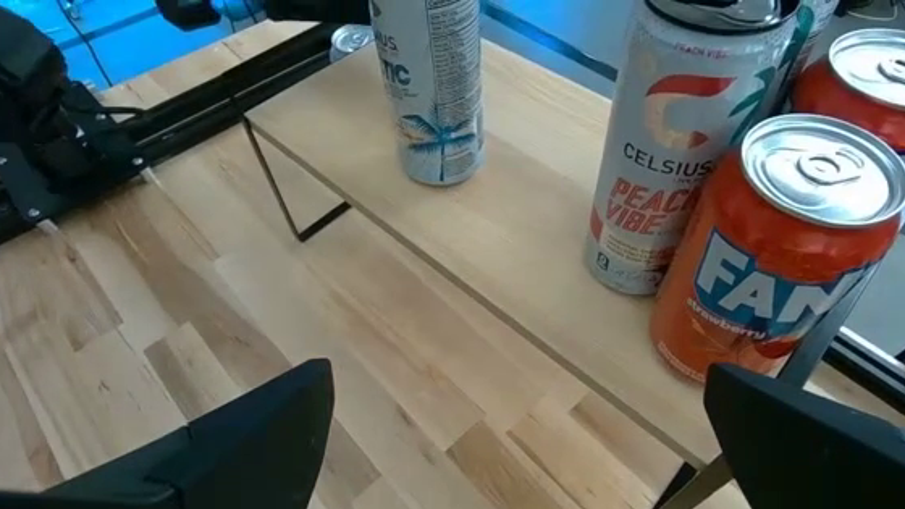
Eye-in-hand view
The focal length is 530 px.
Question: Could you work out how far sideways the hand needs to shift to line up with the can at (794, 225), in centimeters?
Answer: right by 9 cm

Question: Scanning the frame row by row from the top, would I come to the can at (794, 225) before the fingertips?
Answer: yes

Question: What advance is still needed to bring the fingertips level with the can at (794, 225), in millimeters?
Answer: 71 mm

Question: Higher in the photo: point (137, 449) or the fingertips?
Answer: the fingertips

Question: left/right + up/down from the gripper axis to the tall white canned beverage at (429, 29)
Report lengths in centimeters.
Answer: left by 4 cm, then up by 9 cm

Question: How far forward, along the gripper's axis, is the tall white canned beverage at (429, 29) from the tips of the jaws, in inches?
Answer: 8 in

